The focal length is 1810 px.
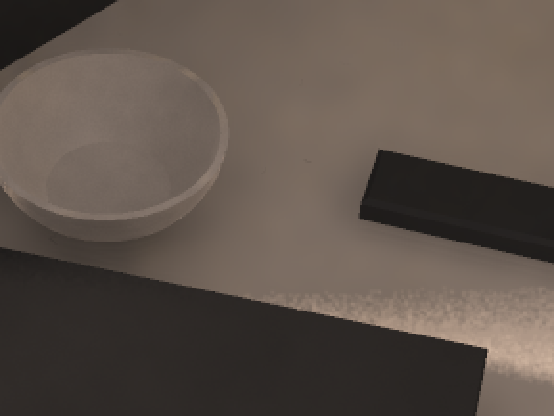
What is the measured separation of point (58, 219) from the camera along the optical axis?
0.630 m

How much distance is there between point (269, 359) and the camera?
0.590 meters

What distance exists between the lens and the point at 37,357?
0.585 m

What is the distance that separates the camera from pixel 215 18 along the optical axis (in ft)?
2.467
